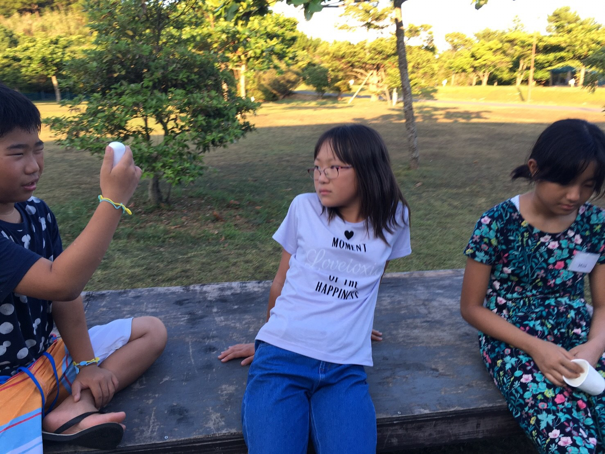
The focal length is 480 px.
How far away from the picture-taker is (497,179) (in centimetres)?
716

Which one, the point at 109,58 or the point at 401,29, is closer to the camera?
the point at 109,58

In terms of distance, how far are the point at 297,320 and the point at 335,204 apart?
464mm

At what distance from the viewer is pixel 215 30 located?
569 cm

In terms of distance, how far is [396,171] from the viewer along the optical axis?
770cm

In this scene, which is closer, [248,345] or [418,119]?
[248,345]

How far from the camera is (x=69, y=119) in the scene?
4680mm

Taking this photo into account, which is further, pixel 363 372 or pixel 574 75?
pixel 574 75

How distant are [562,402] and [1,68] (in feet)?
95.3

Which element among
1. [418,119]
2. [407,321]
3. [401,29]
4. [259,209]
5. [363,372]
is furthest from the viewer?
[418,119]

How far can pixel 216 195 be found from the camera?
611cm

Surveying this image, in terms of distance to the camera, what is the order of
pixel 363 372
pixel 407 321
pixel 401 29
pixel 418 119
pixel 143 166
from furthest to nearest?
1. pixel 418 119
2. pixel 401 29
3. pixel 143 166
4. pixel 407 321
5. pixel 363 372

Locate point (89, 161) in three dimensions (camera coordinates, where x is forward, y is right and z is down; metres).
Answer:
(8.85, -3.97, -1.22)

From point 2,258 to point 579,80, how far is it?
33.2m

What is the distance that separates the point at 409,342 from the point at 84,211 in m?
4.44

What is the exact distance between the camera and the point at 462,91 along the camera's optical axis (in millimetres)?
30078

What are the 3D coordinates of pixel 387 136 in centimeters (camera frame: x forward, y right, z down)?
(1188, 213, -227)

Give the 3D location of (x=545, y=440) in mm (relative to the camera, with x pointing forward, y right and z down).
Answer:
(1508, 770, 678)

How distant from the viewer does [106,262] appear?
4.11 meters

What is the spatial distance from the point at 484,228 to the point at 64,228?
4.31 meters

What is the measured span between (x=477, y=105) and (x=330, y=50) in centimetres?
828

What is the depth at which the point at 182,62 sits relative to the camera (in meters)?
4.88

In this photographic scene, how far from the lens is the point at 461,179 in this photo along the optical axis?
719cm
